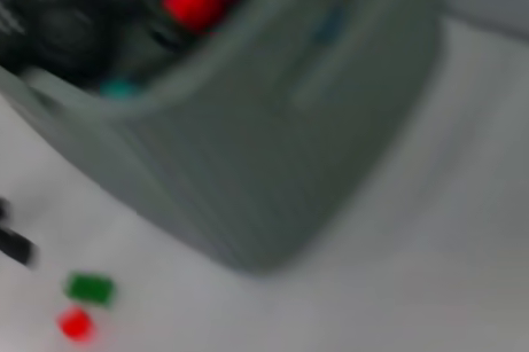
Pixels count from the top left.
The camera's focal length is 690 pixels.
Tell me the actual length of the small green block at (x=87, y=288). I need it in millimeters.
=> 33 mm
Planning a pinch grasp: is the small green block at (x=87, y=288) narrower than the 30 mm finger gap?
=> Yes
